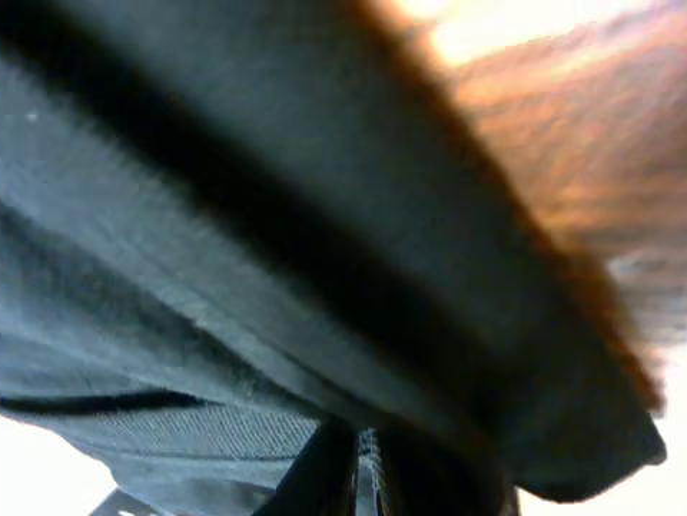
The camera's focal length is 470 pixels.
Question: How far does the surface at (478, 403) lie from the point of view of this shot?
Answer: The camera is 0.089 m from the surface at (478, 403).

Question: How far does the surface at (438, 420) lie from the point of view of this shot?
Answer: The camera is 0.086 m from the surface at (438, 420).

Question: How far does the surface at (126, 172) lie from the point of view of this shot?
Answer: The camera is 0.087 m from the surface at (126, 172).

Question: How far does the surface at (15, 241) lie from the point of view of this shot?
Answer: The camera is 0.121 m from the surface at (15, 241).

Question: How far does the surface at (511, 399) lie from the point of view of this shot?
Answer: The camera is 0.088 m from the surface at (511, 399).

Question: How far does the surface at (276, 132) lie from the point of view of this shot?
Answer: The camera is 0.073 m from the surface at (276, 132).

